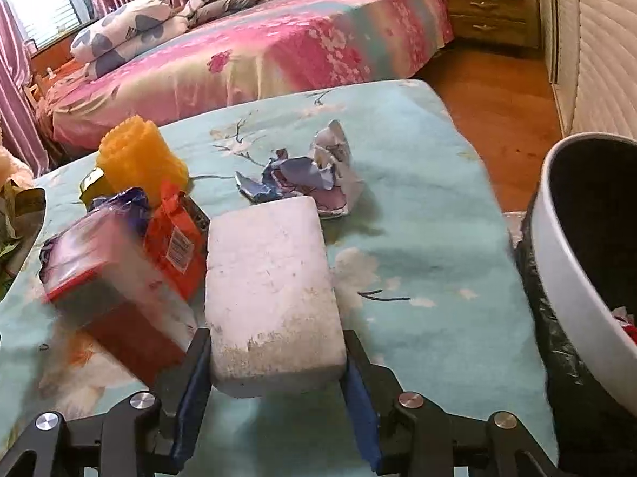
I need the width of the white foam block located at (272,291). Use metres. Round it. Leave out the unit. 0.04
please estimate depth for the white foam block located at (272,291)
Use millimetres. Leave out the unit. 111
